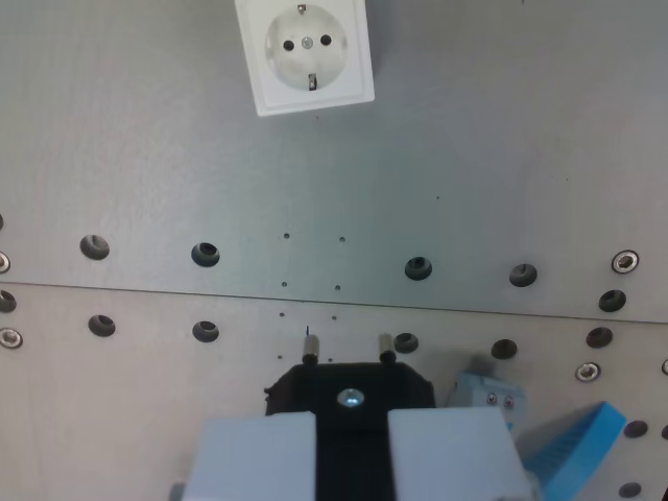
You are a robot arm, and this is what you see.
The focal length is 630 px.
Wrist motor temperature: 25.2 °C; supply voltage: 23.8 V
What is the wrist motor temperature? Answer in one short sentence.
The wrist motor temperature is 25.2 °C.
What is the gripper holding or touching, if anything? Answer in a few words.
Nothing that can be seen.
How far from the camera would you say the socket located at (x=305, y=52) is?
32.2 centimeters
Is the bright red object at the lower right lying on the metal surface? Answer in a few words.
It's blue, not red.
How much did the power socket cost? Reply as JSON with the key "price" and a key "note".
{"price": null, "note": "The price can't be told from the photo."}
